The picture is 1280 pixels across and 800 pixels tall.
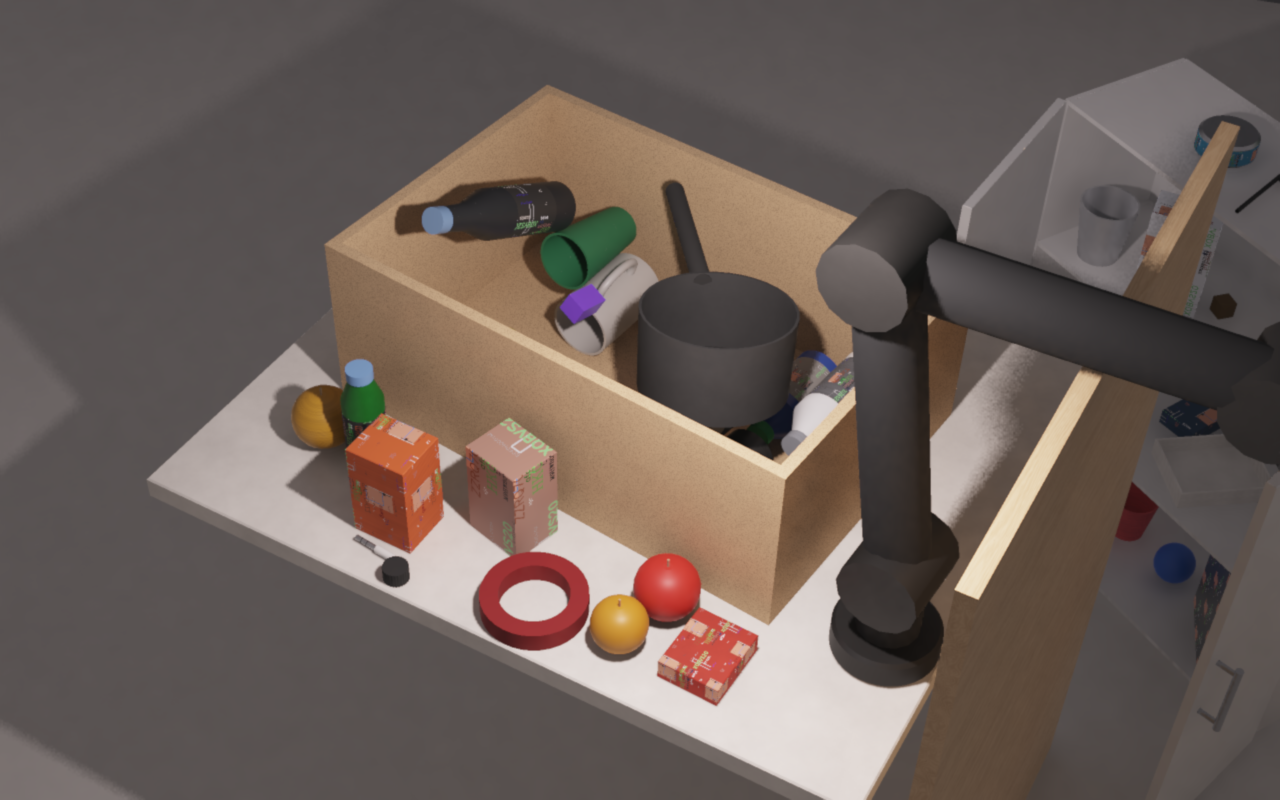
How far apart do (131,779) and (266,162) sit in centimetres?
153.9

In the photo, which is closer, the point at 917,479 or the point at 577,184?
the point at 917,479

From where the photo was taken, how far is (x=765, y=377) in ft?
5.988

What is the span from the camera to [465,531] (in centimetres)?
194.0

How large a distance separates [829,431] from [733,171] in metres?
0.440

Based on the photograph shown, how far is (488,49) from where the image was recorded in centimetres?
405.2

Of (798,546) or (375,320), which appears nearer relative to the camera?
(798,546)

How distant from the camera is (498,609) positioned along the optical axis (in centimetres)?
182.9

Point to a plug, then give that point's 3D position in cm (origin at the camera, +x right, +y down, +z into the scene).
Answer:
(375, 547), at (-28.5, 15.9, 190.8)

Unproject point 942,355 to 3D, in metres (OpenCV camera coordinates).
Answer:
(0.335, -0.049, 1.962)

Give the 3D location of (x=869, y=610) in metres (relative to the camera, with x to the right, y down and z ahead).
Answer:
(0.226, 0.207, 1.743)

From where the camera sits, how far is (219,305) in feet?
11.075

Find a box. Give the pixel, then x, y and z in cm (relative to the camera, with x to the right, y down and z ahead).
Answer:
(707, 656), at (6.8, 25.9, 178.8)

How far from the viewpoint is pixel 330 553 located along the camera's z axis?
6.273 feet

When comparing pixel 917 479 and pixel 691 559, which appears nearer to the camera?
pixel 917 479

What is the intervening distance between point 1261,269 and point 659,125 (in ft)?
5.059

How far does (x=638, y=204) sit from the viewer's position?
2.192m

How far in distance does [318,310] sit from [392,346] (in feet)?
4.703

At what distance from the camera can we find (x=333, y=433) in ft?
6.526
